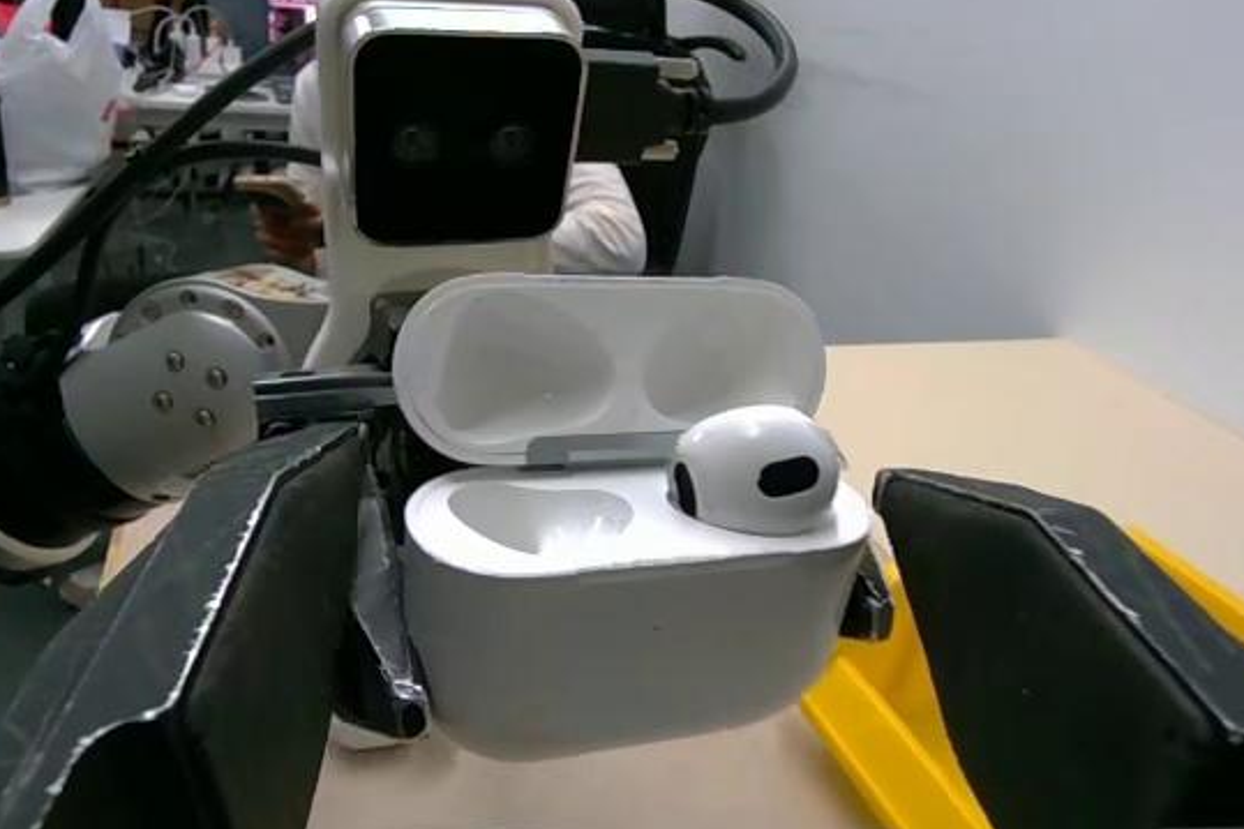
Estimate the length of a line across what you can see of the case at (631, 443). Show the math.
Real size ~ 5.5 cm
Edges: (623, 277), (646, 739)
Apparent size = sqrt((646 - 623)**2 + (739 - 277)**2) = 463 px
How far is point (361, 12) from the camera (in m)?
0.151
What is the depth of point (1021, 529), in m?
0.075
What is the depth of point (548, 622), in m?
0.089
